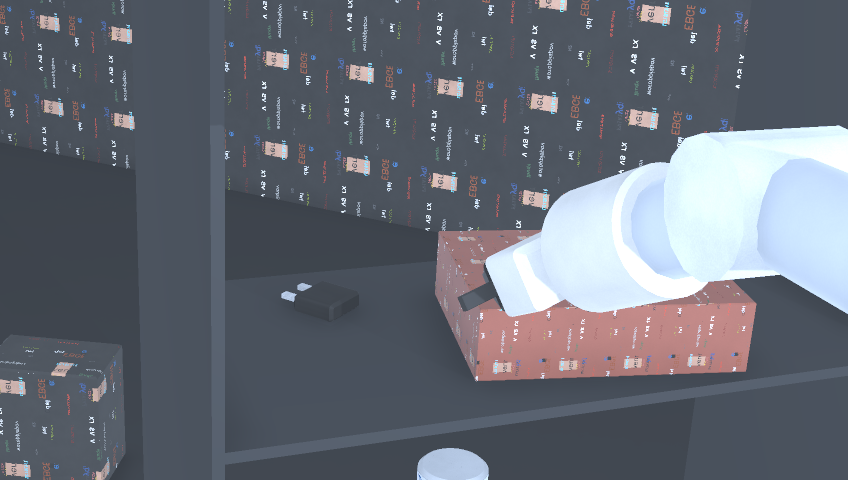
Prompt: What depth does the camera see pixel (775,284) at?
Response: I'd estimate 117 cm.

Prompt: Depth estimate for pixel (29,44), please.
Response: I'd say 434 cm.

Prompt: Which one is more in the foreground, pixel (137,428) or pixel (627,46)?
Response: I'd say pixel (137,428).

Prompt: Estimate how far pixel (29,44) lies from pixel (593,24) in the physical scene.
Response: Just about 194 cm.

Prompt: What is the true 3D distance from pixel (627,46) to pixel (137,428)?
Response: About 165 cm, straight-line.

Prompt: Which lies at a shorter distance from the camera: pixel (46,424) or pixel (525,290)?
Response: The closer one is pixel (525,290).

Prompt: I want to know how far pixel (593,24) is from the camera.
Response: It's roughly 353 cm from the lens.

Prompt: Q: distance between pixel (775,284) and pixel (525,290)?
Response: It's about 55 cm.

